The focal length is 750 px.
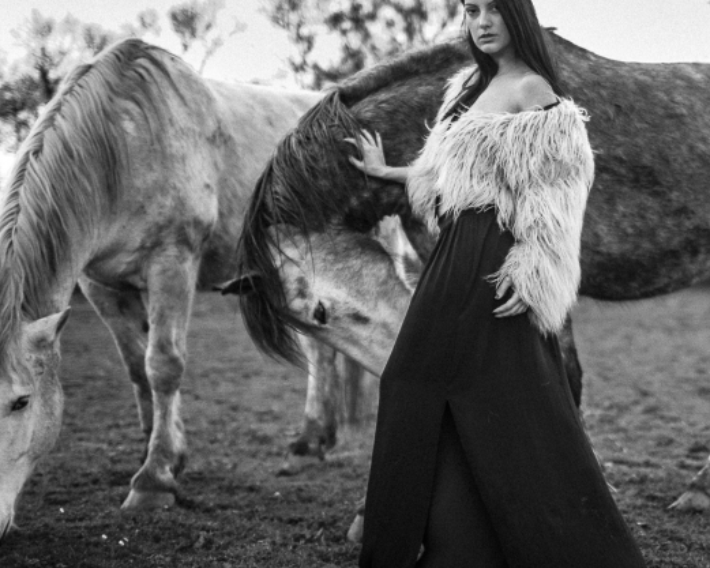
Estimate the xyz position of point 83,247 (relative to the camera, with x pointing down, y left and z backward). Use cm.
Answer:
(-18, 131, -369)

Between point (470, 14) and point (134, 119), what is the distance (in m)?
2.14

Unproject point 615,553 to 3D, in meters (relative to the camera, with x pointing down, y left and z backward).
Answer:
(0.91, -0.88, -2.53)

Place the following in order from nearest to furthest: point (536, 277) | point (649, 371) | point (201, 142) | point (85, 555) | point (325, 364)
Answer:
point (536, 277)
point (85, 555)
point (201, 142)
point (325, 364)
point (649, 371)

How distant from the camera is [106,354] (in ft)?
32.3

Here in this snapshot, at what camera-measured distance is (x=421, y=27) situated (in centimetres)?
2002

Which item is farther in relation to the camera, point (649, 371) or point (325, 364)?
point (649, 371)

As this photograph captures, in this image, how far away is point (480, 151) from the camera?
102 inches

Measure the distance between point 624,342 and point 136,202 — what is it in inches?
357

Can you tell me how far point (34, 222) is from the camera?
11.2 feet

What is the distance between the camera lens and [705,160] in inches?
149

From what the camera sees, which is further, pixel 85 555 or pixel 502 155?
pixel 85 555

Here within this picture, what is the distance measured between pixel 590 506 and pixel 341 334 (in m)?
1.32

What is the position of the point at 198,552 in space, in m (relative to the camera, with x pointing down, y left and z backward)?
(1.17, 0.68, -3.35)

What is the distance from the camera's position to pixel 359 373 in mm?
5250

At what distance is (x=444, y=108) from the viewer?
299cm

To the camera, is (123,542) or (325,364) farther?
(325,364)

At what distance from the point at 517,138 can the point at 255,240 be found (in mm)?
1268

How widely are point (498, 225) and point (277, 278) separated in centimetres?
108

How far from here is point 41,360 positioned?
3218 millimetres

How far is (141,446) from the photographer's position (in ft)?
17.9

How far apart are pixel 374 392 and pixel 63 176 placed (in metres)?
2.65

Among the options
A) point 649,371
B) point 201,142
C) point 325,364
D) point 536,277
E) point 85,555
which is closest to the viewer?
point 536,277
